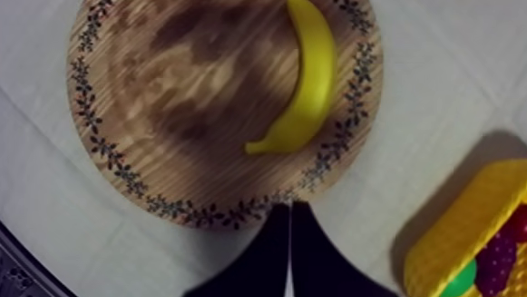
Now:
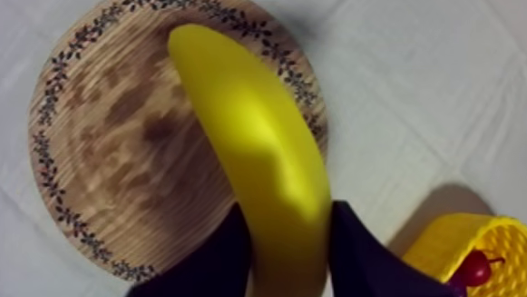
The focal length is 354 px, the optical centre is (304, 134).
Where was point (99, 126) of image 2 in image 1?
[143, 51]
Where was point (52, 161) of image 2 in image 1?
[90, 88]
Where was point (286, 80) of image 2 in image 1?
[341, 7]
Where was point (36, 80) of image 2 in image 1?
[79, 6]
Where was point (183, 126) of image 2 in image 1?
[233, 51]
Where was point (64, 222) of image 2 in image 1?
[98, 153]
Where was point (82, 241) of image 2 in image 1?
[117, 173]
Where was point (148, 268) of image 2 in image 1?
[186, 203]
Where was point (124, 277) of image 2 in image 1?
[159, 214]
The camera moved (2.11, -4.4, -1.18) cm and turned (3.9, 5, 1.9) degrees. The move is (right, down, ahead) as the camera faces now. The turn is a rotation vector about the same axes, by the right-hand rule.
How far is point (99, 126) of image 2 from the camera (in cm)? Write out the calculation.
Same point in image 1: (143, 51)
Lens distortion: too large to triangulate
Depth by eye ≈ 29.9 cm
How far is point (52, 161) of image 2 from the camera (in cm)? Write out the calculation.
Same point in image 1: (90, 88)
Lens distortion: too large to triangulate
Depth by eye ≈ 28.5 cm
